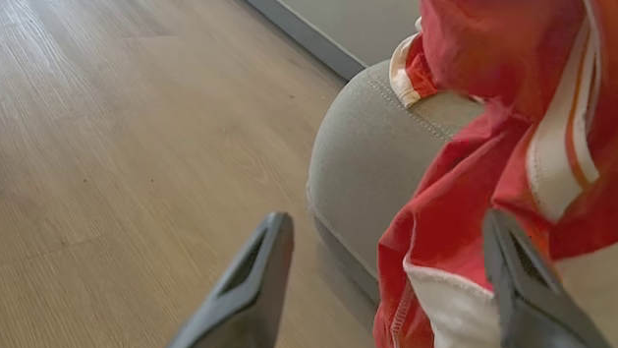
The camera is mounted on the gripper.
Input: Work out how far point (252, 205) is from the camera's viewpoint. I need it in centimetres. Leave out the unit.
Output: 87.3
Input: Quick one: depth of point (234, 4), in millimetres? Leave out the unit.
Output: 1538
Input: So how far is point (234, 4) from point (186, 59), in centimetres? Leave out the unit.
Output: 40.9
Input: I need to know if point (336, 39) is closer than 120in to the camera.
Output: yep
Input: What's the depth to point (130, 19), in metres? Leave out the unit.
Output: 1.319
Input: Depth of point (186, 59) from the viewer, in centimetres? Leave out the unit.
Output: 122.0
